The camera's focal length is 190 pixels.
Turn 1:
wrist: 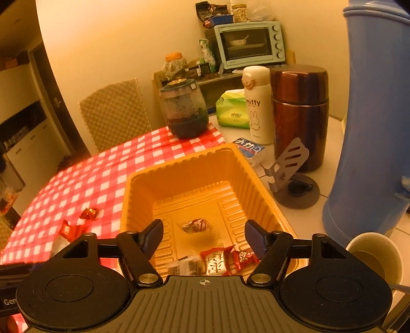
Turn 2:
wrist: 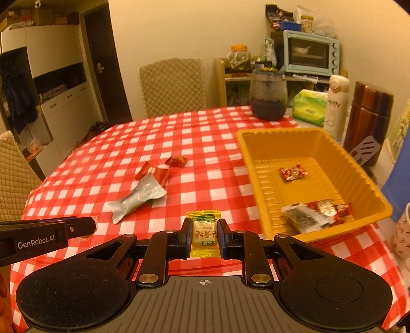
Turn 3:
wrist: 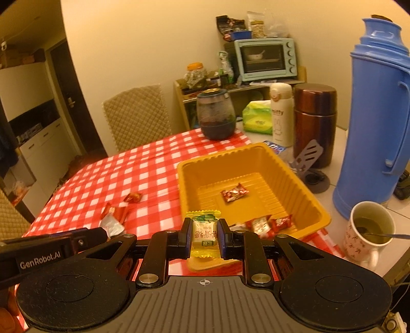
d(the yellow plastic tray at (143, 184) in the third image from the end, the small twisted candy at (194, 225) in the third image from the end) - 13.8cm
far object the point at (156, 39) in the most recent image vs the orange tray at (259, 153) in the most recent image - the point at (156, 39) in the most recent image
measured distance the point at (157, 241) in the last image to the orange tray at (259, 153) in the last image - 39.6cm
